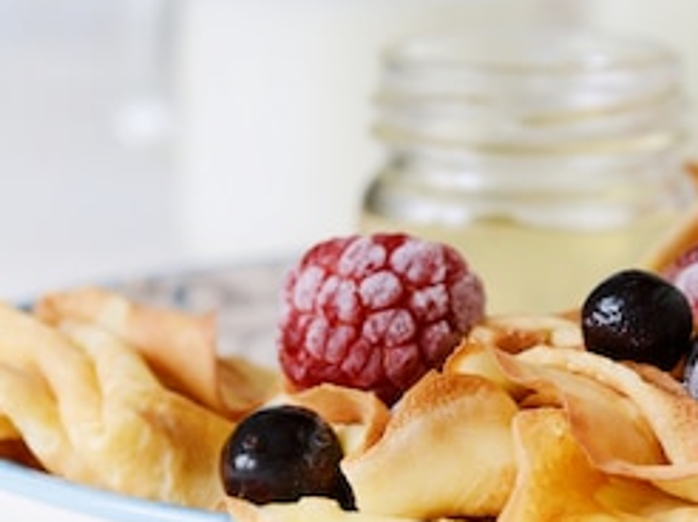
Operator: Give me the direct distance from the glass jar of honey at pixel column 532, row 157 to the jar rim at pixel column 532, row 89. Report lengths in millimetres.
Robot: 11 millimeters
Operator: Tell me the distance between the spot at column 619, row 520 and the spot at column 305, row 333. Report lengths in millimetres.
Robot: 68 millimeters
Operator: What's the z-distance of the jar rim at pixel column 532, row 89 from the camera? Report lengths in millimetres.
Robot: 621 millimeters
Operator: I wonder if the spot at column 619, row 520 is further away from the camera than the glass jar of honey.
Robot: no
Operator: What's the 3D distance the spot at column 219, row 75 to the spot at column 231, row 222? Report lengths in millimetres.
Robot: 27 millimeters
